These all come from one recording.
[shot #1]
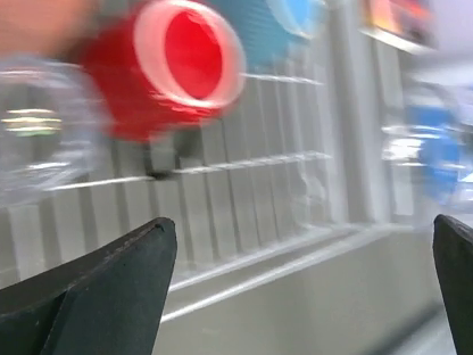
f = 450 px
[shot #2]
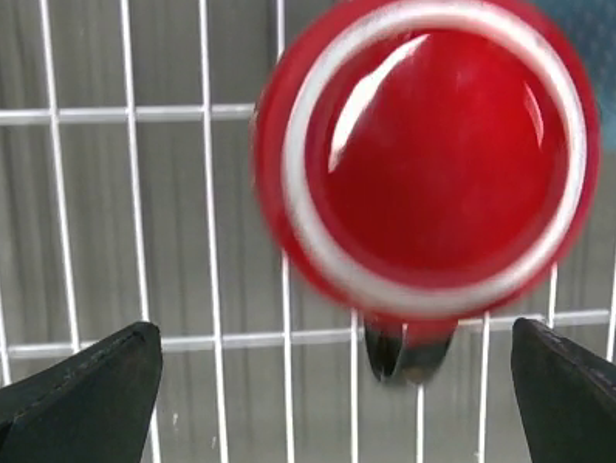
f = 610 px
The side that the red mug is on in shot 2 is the right.
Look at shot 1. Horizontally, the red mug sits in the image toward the left.
